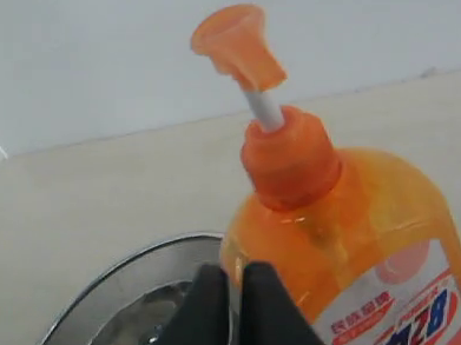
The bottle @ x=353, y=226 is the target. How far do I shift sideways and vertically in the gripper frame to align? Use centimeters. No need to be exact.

It's 5 centimeters to the right and 3 centimeters down in the gripper's frame.

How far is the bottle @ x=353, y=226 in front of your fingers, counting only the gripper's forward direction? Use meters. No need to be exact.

Around 0.09 meters forward.

